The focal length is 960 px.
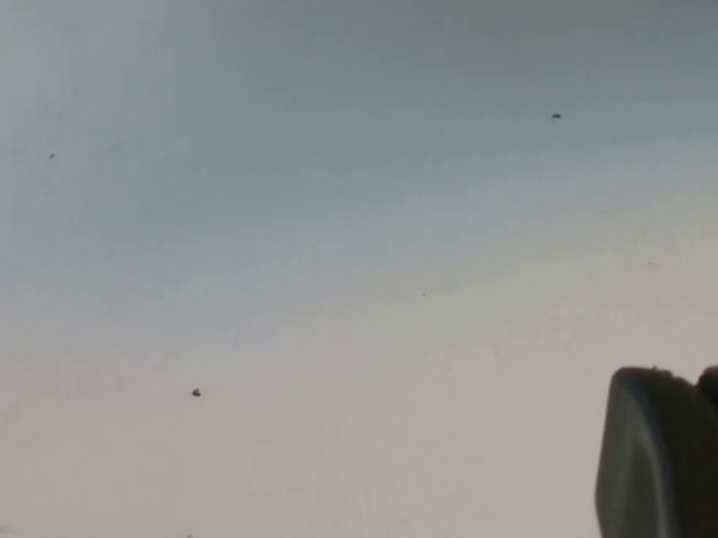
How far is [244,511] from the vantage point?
25.7 centimetres

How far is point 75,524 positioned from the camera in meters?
0.26

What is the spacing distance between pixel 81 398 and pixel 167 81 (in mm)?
170

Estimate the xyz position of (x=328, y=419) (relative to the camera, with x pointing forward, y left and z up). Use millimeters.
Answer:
(274, 9, -43)

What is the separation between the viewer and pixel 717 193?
1.039 ft

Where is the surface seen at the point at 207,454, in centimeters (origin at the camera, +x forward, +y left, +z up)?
(27.1, 4.2, -5.2)

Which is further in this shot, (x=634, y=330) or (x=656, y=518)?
(x=634, y=330)

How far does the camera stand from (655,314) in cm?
28.5

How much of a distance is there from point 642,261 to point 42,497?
0.620ft

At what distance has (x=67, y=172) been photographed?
37.5cm

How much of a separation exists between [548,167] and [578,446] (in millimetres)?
114

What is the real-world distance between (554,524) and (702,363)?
0.07 m

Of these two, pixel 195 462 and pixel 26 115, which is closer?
pixel 195 462

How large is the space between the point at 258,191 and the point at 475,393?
0.396 ft

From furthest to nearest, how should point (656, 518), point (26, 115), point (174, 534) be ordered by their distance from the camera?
point (26, 115)
point (174, 534)
point (656, 518)

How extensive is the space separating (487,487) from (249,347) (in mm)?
86

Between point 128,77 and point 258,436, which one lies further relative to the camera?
point 128,77

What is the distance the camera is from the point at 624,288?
29.3 centimetres

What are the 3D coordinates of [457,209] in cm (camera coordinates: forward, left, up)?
(32.9, -3.3, 2.0)

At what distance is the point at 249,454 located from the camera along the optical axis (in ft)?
0.88

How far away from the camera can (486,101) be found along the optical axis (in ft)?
1.21

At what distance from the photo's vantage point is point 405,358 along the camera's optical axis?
11.25 inches

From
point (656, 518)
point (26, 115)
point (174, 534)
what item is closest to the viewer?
point (656, 518)
